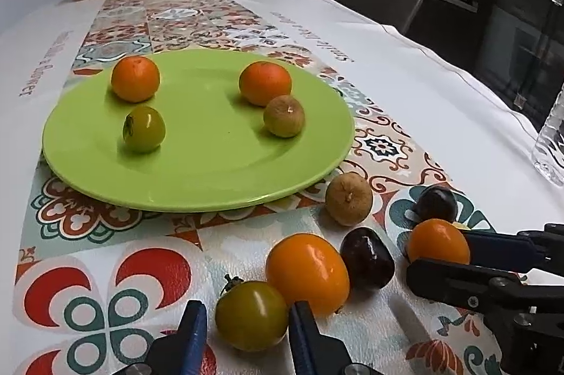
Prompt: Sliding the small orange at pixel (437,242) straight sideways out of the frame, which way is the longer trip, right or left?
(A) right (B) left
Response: (B) left

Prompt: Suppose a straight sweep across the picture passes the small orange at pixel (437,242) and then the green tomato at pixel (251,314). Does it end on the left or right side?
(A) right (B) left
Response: (B) left

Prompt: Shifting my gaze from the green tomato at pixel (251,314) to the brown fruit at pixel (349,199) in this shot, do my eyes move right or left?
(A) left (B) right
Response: (B) right

